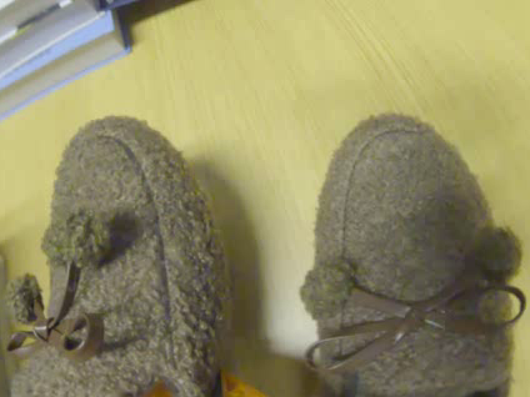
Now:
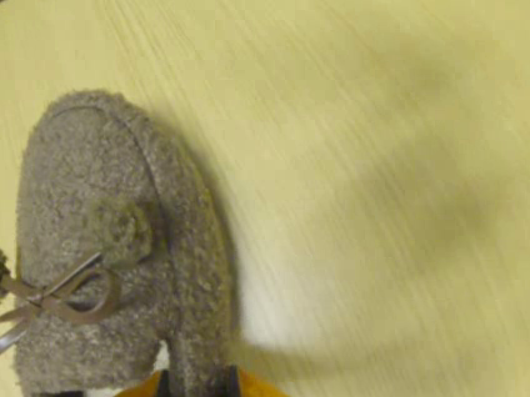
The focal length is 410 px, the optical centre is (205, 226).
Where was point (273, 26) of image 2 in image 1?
[500, 72]
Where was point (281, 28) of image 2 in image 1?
[507, 74]
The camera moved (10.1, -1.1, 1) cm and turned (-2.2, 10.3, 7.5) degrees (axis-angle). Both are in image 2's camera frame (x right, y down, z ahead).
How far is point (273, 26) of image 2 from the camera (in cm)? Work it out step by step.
Same point in image 1: (500, 72)
Lens distortion: too large to triangulate
Estimated depth ≈ 21.9 cm
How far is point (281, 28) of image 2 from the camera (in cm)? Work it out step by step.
Same point in image 1: (507, 74)
Lens distortion: too large to triangulate
Estimated depth ≈ 21.8 cm
